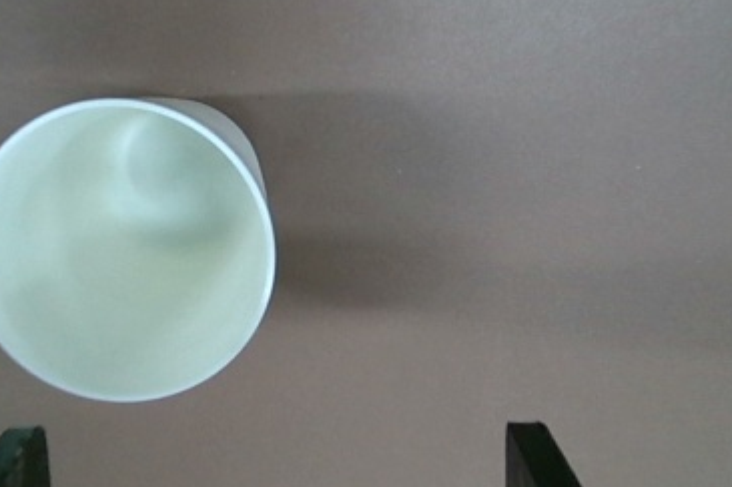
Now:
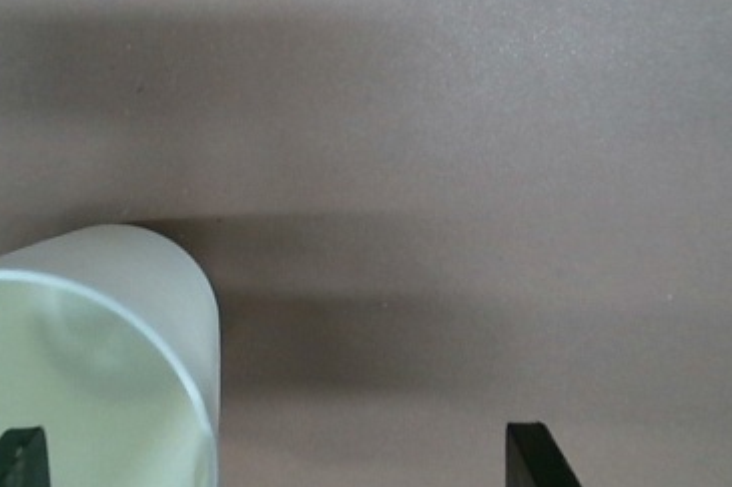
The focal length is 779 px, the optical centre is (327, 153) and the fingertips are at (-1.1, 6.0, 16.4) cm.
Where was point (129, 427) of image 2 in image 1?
[187, 269]
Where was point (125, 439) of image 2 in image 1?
[184, 278]
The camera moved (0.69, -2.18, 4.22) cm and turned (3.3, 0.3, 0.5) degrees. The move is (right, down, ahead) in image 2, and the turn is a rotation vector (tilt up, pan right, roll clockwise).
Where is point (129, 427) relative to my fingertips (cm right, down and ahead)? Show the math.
In image 1: (187, 269)
Lens distortion: small
With the camera's turn undone = (187, 269) rotated by (-3.3, -0.3, -0.5) degrees = (183, 317)
Disparity in y = 317 - 427 = -110 px
Pixels from centre = 317 - 153 = 164 px
Depth = (focal length * move down - pixels from centre * move ahead) / disparity = (779 * (-2.18) - 164 * 4.22) / (-110) = (-1698.22 - 692.08) / (-110) = -2390.3 / (-110) = 21.7 cm
Right of the camera = (x - centre x) * depth / focal length = (129 - 327) * 21.7 / 779 = -5.5 cm
Down from the camera = (y - centre y) * depth / focal length = (427 - 153) * 21.7 / 779 = 7.6 cm
Offset = (right, down, depth) - fingertips = (-5.5, 7.6, 21.7) - (-1.1, 6.0, 16.4) = (-4.4, 1.6, 5.3) cm
Between the fingers? no
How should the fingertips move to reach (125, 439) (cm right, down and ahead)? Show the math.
In image 1: (184, 278)
Lens distortion: small
With the camera's turn undone = (184, 278) rotated by (-3.3, -0.3, -0.5) degrees = (179, 326)
Disparity in y = 326 - 439 = -113 px
Pixels from centre = 326 - 153 = 173 px
Depth = (focal length * move down - pixels from centre * move ahead) / disparity = (779 * (-2.18) - 173 * 4.22) / (-113) = (-1698.22 - 730.06) / (-113) = -2428.28 / (-113) = 21.5 cm
Right of the camera = (x - centre x) * depth / focal length = (125 - 327) * 21.5 / 779 = -5.6 cm
Down from the camera = (y - centre y) * depth / focal length = (439 - 153) * 21.5 / 779 = 7.9 cm
Offset = (right, down, depth) - fingertips = (-5.6, 7.9, 21.5) - (-1.1, 6.0, 16.4) = (-4.5, 1.9, 5.1) cm
Between the fingers? no
